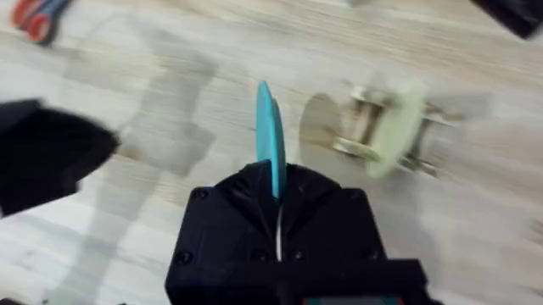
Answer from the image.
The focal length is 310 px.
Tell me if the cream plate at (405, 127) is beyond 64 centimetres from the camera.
no

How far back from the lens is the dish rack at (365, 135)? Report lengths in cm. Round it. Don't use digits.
thirty-nine centimetres

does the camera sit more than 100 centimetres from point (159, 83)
no

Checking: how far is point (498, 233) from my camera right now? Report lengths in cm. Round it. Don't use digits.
thirty-eight centimetres

